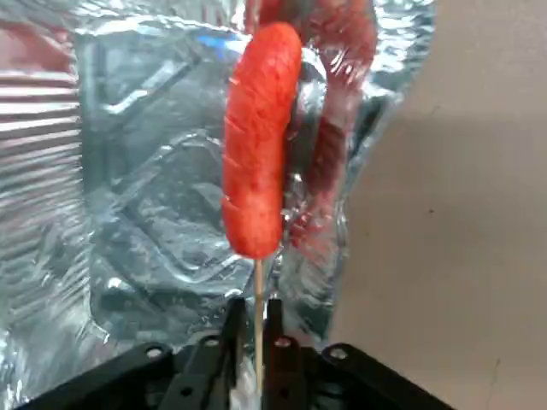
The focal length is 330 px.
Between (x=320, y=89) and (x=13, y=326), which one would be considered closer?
(x=320, y=89)

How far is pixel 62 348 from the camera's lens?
19.1 centimetres

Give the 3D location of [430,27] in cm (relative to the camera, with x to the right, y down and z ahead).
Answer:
(6.5, -7.7, 13.8)

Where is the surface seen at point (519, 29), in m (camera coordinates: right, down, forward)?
(0.105, -0.078, 0.142)

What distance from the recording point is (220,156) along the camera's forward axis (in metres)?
0.157

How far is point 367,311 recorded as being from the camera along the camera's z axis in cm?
19.3

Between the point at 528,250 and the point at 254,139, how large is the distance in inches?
6.58

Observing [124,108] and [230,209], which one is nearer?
[230,209]

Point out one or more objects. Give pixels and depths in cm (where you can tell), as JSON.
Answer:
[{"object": "foil pan", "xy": [145, 188], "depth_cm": 16.5}, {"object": "stick", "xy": [259, 329]}]

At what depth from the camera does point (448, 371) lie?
0.211 meters

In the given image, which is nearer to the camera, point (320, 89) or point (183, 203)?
point (320, 89)

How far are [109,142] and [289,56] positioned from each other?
0.097 m

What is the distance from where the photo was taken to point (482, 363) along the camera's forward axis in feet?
0.688

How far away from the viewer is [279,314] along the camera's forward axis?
0.134m

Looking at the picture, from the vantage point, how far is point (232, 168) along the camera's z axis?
123 millimetres

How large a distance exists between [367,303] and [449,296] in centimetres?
4.8

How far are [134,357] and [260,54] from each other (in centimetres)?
10.6

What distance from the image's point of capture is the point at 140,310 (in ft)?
0.611
